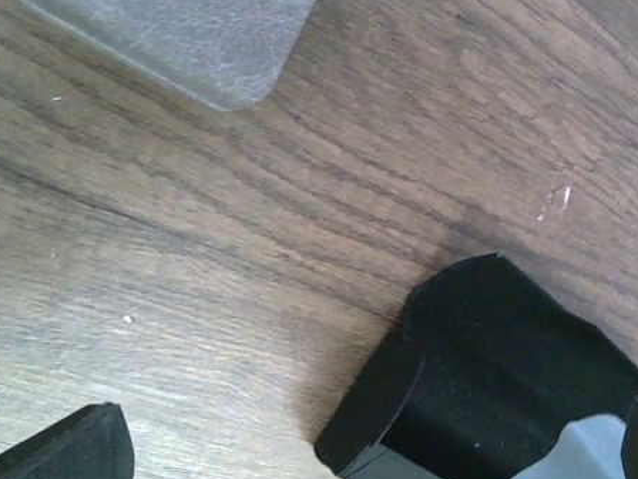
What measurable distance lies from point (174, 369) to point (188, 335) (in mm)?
12

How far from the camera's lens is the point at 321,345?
0.21 meters

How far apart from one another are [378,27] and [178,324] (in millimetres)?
124

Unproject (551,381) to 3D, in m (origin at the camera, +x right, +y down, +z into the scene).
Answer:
(0.108, 0.066, 0.251)

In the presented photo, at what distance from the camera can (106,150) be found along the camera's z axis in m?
0.17

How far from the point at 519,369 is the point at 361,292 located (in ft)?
0.30

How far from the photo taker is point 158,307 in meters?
0.18

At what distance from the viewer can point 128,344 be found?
183 mm

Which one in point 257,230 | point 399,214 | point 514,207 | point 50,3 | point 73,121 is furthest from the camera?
point 514,207

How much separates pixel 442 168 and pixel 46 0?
14.3cm

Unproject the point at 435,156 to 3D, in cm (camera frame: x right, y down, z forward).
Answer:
(4.6, -3.3, 21.6)

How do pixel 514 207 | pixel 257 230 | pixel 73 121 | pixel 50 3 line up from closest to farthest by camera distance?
pixel 50 3 → pixel 73 121 → pixel 257 230 → pixel 514 207

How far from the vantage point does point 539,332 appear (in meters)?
0.23

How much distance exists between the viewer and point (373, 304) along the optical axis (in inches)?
8.49

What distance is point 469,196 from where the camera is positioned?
0.23 metres

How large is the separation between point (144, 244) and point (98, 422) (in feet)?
0.32

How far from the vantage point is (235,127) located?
185 mm

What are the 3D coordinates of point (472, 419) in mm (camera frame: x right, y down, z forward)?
(68, 80, 242)

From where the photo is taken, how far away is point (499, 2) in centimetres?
21.7

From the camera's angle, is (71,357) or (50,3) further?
(71,357)

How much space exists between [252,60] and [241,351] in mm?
99

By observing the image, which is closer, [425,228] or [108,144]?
[108,144]

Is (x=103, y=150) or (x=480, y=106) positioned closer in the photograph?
(x=103, y=150)
